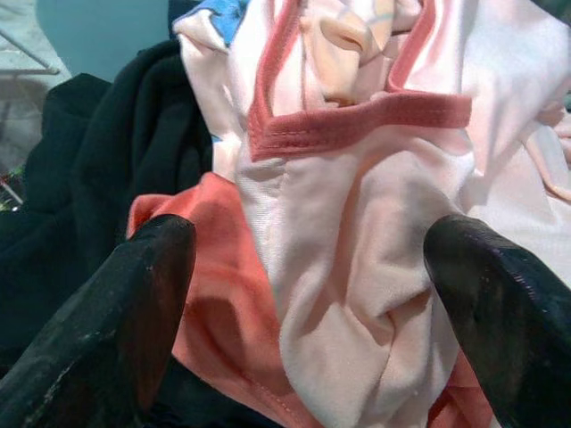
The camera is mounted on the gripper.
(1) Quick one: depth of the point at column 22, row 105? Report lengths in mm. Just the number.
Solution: 916
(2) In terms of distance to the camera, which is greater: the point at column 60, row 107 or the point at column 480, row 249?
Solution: point at column 60, row 107
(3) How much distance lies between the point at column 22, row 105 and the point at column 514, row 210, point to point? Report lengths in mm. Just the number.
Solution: 1116
